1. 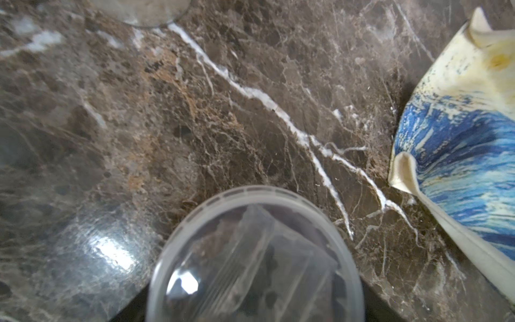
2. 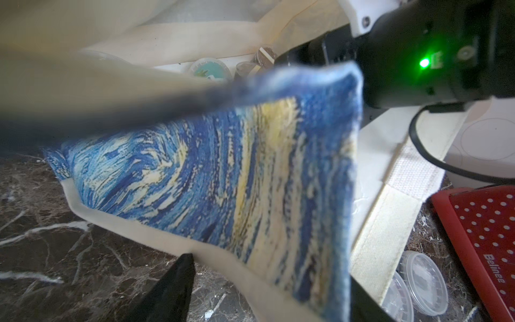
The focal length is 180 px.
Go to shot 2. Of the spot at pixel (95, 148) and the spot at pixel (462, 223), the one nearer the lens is the spot at pixel (95, 148).
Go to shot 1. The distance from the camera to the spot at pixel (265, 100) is 5.2 inches.
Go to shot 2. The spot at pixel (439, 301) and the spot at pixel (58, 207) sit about 18.4 inches from each other.
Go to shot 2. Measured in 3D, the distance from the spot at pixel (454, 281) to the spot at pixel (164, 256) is 20.6 inches.
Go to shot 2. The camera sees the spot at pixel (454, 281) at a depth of 13.7 inches.
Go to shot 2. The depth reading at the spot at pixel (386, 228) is 5.3 inches.
